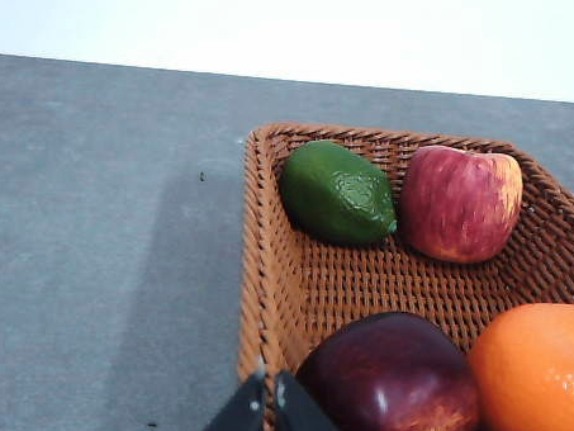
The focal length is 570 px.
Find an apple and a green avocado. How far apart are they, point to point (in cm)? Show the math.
Apple: pixel (459, 195), depth ≈ 33.0 cm
Green avocado: pixel (336, 194), depth ≈ 34.8 cm
Offset across the image ≈ 6.8 cm
Depth offset = 34.8 - 33.0 = 1.8 cm
Distance = sqrt(offset across the image^2 + depth offset^2) = sqrt(6.8^2 + 1.8^2) = 7.0 cm
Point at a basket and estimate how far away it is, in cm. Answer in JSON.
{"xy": [304, 287], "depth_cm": 33.4}
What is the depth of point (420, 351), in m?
0.209
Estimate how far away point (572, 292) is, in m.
0.310
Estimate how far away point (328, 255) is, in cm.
36.5
